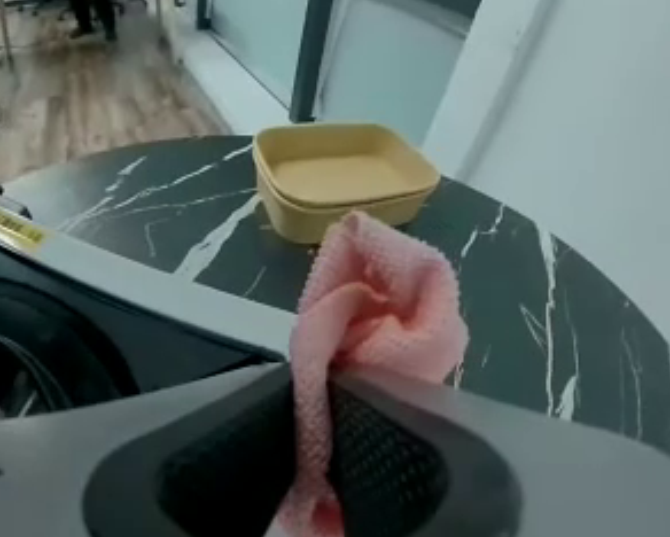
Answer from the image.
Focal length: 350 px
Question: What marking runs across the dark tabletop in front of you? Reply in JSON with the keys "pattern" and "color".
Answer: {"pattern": "marble-like veins", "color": "white"}

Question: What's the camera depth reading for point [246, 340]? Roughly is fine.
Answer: 15 centimetres.

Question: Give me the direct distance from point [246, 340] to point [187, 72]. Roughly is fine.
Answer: 240 centimetres.

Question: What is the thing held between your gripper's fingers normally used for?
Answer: It is normally used for wiping or drying things.

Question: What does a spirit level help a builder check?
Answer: It helps a builder check whether a surface is perfectly horizontal or vertical.

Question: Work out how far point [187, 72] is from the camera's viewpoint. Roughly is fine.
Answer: 192 centimetres.

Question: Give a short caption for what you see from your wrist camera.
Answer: Gripper holding a pink cloth over a table

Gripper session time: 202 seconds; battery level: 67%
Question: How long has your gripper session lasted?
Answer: Your gripper session has lasted 202 seconds.

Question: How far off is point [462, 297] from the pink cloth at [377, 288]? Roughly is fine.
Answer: 22 centimetres.

